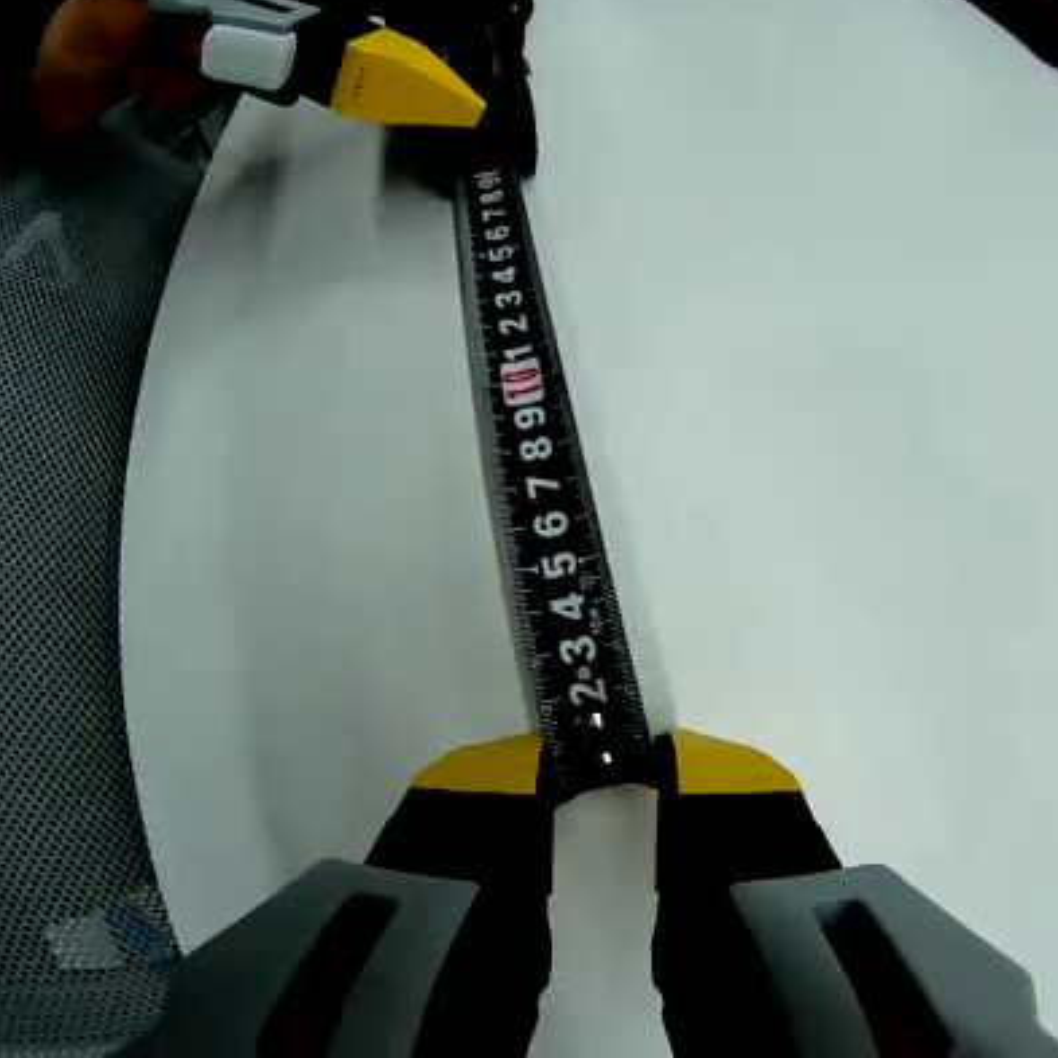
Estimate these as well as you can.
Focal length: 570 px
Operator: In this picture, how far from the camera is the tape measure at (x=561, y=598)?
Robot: 114 millimeters.
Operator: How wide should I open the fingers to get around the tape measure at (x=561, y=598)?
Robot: 21 millimeters.
